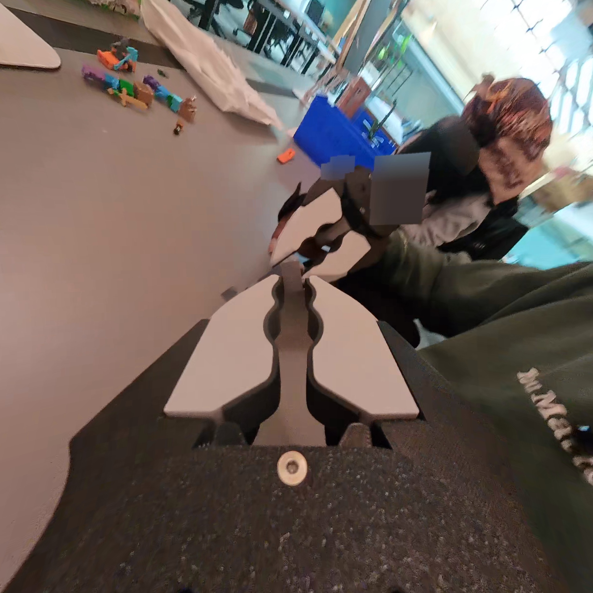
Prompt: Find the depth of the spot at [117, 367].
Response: about 15 cm

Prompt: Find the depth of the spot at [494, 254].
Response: about 93 cm

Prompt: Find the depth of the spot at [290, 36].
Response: about 395 cm

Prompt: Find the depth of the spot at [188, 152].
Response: about 31 cm

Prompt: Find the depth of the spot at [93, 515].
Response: about 5 cm

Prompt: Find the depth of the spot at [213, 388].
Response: about 7 cm

